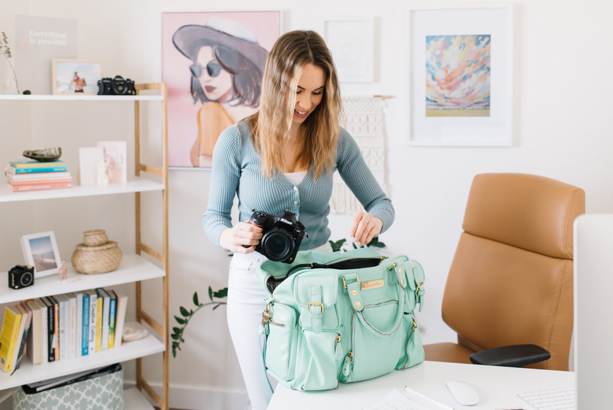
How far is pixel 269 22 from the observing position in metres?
2.30

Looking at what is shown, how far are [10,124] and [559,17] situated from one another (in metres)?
2.31

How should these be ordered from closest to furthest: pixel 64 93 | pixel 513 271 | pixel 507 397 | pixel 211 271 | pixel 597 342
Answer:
pixel 597 342, pixel 507 397, pixel 513 271, pixel 64 93, pixel 211 271

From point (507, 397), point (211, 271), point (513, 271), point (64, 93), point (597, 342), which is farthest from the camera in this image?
point (211, 271)

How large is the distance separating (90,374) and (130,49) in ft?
4.71

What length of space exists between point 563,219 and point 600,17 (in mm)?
1059

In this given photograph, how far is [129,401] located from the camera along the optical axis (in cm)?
240

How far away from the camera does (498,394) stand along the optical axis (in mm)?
1091

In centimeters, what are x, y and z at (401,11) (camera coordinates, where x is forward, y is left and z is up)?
(223, -41, 82)

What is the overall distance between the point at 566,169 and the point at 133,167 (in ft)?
6.35

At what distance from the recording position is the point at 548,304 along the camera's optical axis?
155 centimetres

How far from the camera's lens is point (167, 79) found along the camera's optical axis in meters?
2.39

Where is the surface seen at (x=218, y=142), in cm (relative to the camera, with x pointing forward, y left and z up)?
(151, 25, 18)

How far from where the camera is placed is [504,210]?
169cm

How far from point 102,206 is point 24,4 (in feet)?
3.06

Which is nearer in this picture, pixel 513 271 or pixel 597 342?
pixel 597 342

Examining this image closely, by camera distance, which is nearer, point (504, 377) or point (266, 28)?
point (504, 377)

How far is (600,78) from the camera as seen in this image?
210 centimetres

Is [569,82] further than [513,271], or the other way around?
[569,82]

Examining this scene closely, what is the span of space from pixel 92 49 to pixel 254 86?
29.9 inches

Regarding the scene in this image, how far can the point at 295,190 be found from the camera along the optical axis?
149 centimetres

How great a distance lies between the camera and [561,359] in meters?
1.54

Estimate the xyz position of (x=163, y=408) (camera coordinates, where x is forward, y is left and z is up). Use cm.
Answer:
(231, 63, -90)
